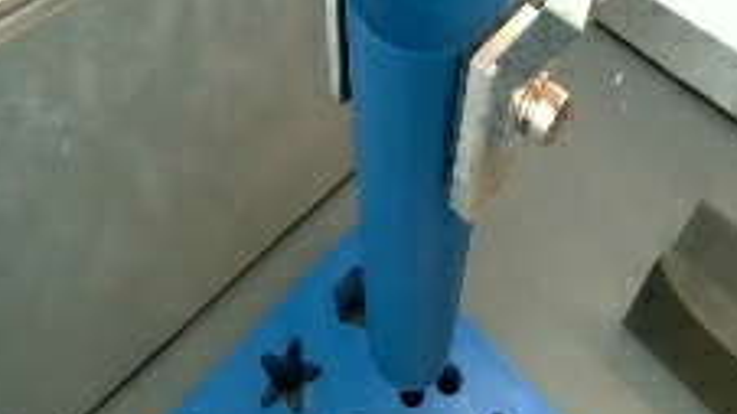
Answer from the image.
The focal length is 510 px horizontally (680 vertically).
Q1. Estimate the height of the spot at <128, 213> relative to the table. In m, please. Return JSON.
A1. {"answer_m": 0.069}

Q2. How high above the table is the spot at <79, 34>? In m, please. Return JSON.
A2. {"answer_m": 0.158}

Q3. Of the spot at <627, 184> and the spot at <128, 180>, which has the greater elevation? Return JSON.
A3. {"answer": "spot at <128, 180>"}

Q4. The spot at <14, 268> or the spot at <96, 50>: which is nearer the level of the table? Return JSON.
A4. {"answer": "spot at <14, 268>"}

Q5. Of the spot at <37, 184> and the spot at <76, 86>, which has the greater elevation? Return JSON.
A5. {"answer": "spot at <76, 86>"}

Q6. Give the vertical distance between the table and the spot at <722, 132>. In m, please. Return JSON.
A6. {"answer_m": 0.000}

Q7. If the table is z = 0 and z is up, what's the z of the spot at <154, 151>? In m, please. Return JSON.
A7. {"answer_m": 0.087}

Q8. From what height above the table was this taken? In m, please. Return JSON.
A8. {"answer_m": 0.380}

